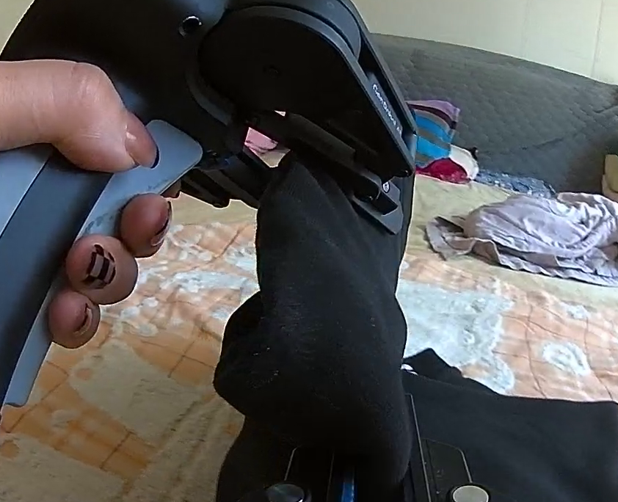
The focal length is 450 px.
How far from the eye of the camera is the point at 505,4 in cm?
186.0

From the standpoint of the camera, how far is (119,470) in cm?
22.9

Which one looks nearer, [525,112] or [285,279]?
[285,279]

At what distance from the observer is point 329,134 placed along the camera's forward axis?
14.8 cm

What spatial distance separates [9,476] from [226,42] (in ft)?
0.865

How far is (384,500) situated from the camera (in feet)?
0.274

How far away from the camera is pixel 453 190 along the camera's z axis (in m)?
1.403

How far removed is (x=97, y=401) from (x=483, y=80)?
202.0cm

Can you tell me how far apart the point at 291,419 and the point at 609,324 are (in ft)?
1.847

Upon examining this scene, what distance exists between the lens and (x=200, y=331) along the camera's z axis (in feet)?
1.286

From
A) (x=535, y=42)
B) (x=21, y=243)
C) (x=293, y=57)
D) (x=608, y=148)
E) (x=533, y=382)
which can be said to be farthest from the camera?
(x=535, y=42)

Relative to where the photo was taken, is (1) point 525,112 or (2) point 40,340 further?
(1) point 525,112

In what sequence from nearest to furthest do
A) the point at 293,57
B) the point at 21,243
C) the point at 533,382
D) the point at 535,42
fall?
the point at 21,243
the point at 293,57
the point at 533,382
the point at 535,42

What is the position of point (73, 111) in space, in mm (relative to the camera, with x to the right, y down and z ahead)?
(-51, -31, 85)

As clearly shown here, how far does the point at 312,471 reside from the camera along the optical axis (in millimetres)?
86

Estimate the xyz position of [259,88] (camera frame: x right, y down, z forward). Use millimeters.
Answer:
(-14, -42, 113)

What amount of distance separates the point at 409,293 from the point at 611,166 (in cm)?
168.7

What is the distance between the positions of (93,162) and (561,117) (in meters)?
2.087

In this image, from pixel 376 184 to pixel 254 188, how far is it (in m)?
0.062

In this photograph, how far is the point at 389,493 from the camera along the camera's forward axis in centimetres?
8.3

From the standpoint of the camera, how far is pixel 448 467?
0.083 m

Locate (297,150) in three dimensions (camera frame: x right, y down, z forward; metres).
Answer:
(-0.004, -0.034, 0.153)

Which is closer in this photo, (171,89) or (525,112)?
(171,89)
